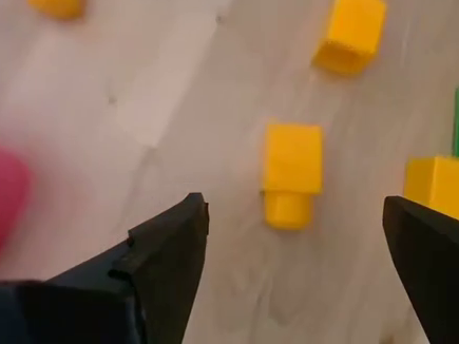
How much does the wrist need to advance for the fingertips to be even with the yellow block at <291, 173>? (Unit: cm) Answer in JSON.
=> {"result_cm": 8}
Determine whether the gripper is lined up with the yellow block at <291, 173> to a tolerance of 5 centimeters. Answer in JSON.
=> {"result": true}
